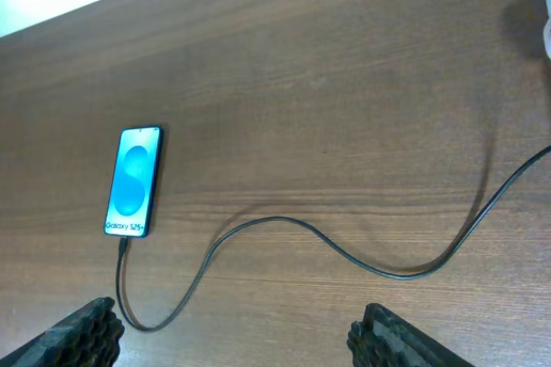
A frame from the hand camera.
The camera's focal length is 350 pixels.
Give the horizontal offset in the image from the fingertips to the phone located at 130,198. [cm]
Left by 15.6 cm
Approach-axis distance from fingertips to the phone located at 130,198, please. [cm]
36.5 cm
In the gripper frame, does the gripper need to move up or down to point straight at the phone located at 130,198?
Down
